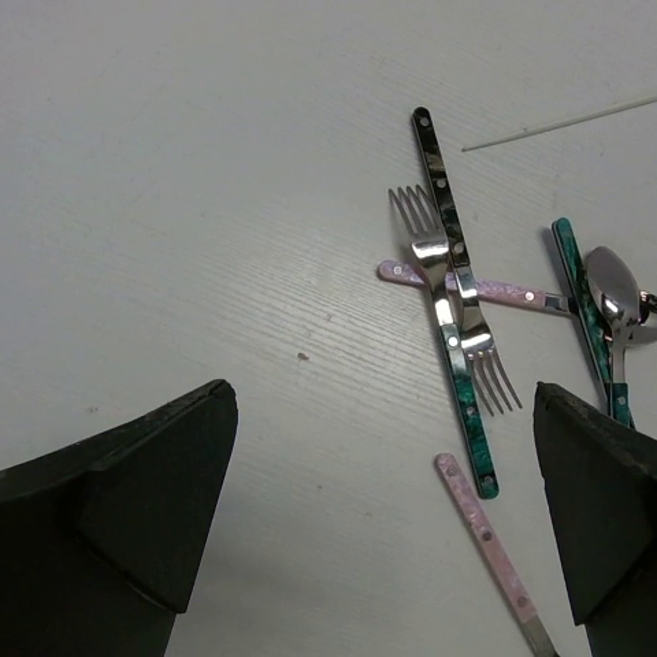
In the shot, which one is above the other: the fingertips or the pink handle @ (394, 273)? the pink handle @ (394, 273)
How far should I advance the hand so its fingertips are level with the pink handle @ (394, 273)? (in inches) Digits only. 6.5
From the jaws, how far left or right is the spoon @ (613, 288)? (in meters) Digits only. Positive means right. 0.149
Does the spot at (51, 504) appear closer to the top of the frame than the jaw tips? no
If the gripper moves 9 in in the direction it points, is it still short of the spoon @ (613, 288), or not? no
